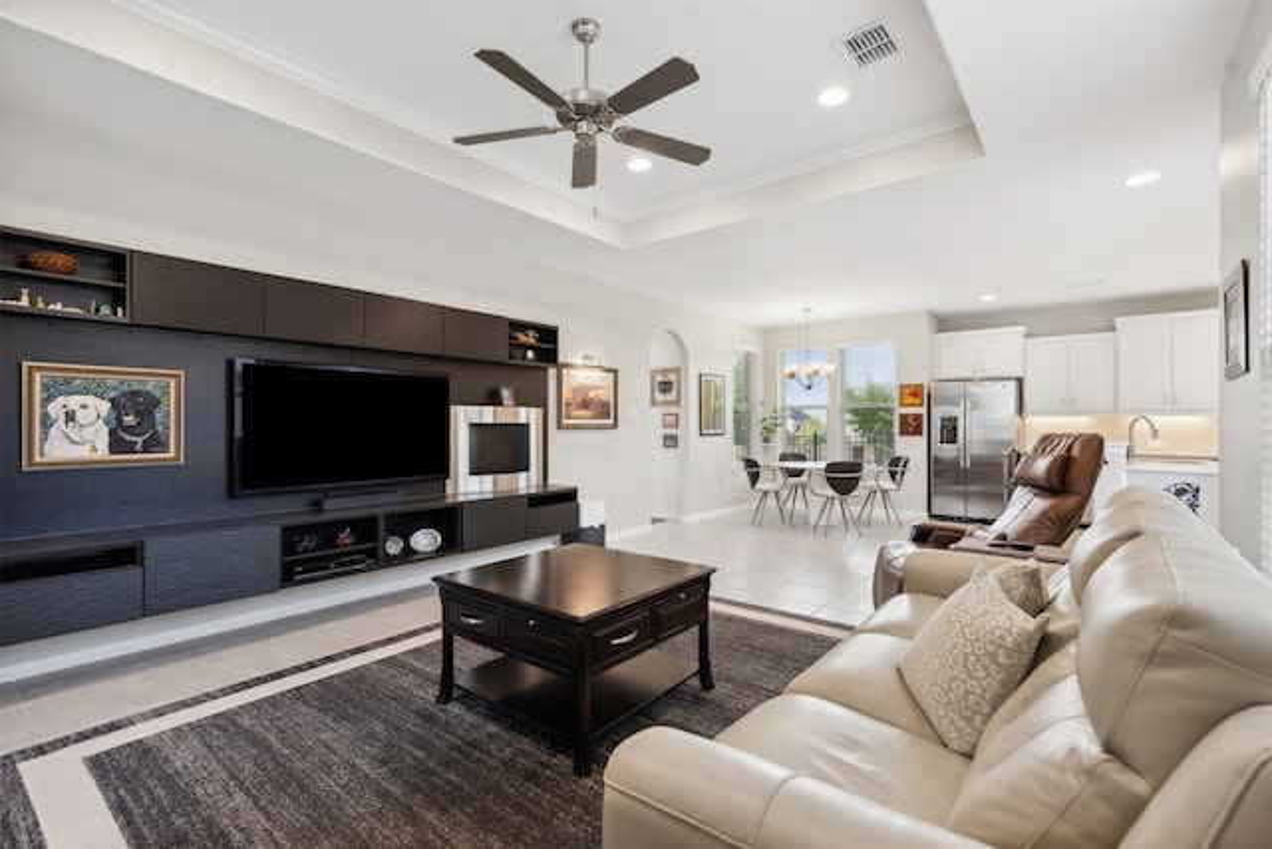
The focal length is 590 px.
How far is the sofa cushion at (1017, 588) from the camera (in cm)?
170.2
